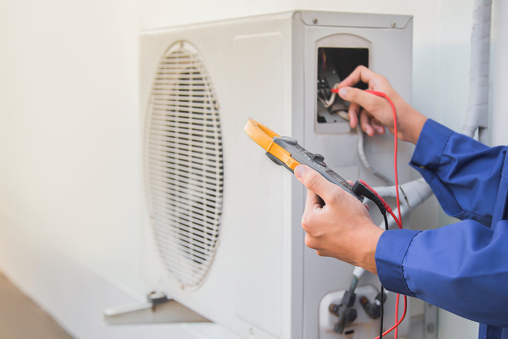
(1) Width of the black probe connector near (371,195) please. Report lengths in inches.
Solution: 0.6 inches.
(2) Which of the digital clamp meter near (294,154) or the metal wall bracket is the shorter distance from the camera?
Solution: The digital clamp meter.
(3) From this vantage point, how far off is the black probe connector near (371,195) (inches)?
Solution: 36.6 inches.
(4) Looking at this picture, how long is the oval fan grille near (185,164) (inches)?
Solution: 19.3 inches.
